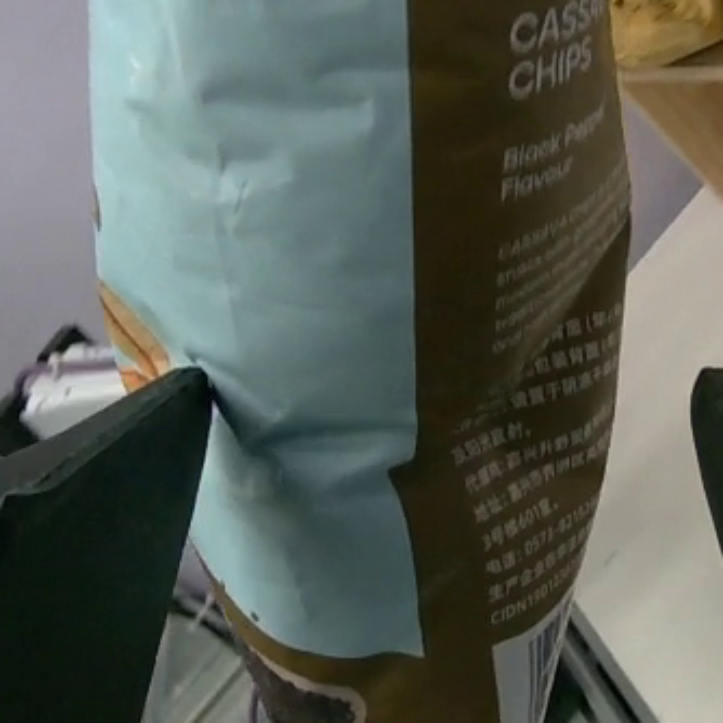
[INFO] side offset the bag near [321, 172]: Left: 0.017 metres.
